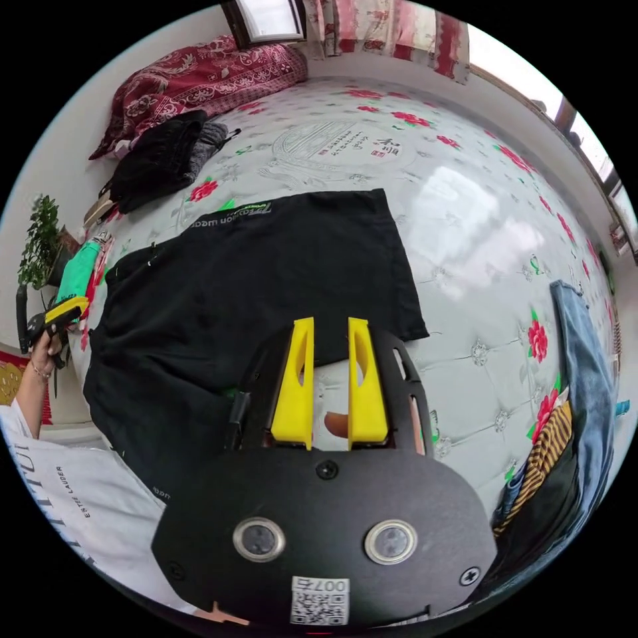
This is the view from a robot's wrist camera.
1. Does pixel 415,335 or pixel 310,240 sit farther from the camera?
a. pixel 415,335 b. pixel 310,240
b. pixel 310,240
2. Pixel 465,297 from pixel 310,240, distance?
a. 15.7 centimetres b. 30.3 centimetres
b. 30.3 centimetres
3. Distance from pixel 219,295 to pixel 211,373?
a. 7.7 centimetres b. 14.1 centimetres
b. 14.1 centimetres
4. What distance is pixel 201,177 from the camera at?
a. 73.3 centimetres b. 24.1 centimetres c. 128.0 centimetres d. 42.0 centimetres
d. 42.0 centimetres
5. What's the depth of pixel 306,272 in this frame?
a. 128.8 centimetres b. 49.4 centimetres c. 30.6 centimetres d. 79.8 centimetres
c. 30.6 centimetres
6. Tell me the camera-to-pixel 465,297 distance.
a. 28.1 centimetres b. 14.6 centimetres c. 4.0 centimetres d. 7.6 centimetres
a. 28.1 centimetres
